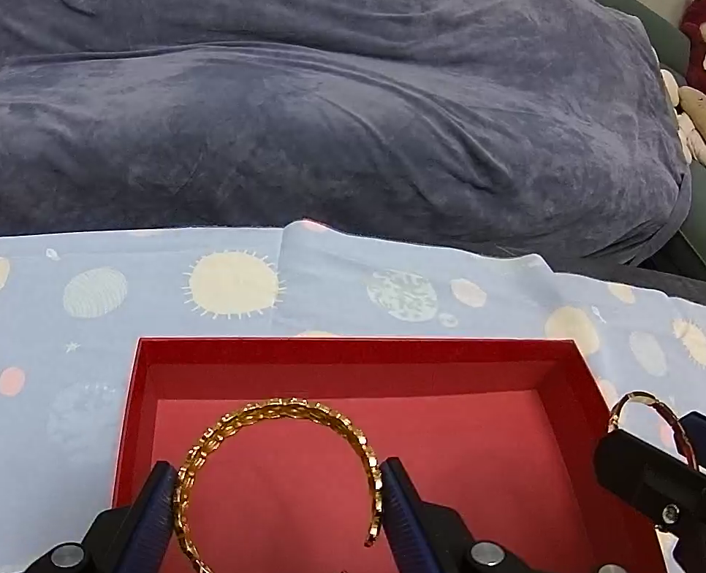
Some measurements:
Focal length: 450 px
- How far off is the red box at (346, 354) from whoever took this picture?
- around 21.7 centimeters
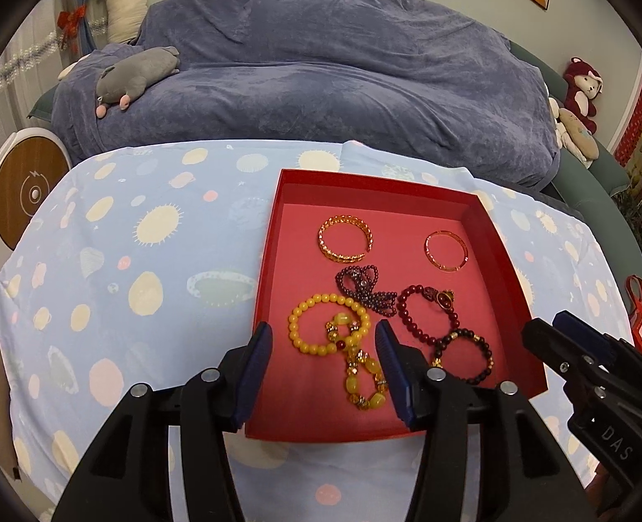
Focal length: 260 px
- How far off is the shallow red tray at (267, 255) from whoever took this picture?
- around 19.6 centimeters
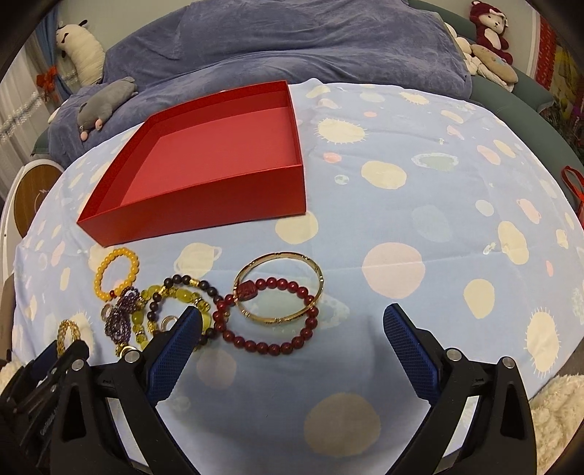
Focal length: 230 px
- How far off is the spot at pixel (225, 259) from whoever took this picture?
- around 17.2 centimeters
